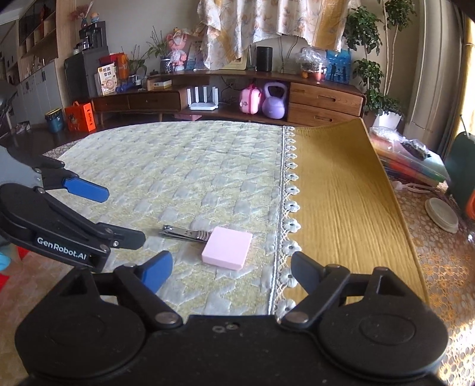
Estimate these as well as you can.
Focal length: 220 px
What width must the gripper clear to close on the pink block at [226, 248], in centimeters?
4 cm
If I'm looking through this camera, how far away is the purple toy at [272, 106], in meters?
1.41 m
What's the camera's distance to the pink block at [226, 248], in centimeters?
21 cm
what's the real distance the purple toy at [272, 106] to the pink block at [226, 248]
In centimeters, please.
142 cm
